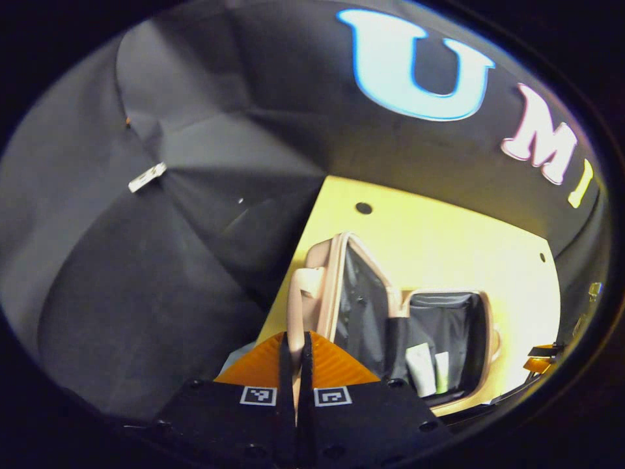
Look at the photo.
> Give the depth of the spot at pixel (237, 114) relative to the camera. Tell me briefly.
Estimated at 428 millimetres.
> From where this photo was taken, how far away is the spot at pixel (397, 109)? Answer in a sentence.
Its depth is about 357 millimetres.
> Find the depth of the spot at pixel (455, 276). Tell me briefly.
About 471 millimetres from the camera.
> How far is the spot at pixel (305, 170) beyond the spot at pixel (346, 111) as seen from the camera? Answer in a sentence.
I'd say 222 millimetres.
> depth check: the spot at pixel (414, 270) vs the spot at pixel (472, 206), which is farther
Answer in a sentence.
I'd go with the spot at pixel (472, 206).
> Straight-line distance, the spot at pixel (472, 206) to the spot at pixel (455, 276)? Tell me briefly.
Roughly 318 millimetres.
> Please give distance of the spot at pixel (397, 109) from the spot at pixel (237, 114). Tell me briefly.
Roughly 389 millimetres.
